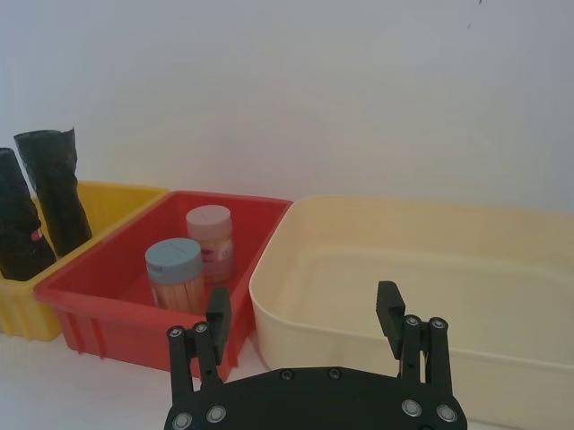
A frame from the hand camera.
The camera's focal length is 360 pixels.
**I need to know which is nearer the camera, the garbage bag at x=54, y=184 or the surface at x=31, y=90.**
the garbage bag at x=54, y=184

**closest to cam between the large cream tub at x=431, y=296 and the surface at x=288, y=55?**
the large cream tub at x=431, y=296

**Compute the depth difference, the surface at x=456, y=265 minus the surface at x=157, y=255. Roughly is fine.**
134 millimeters

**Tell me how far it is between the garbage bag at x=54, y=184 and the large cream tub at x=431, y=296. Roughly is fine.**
460 millimeters

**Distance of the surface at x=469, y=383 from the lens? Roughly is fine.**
235 millimeters

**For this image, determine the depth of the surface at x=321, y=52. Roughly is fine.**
457 millimeters

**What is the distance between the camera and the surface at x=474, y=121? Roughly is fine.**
457 millimeters

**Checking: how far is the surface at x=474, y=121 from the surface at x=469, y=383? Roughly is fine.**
346 millimeters

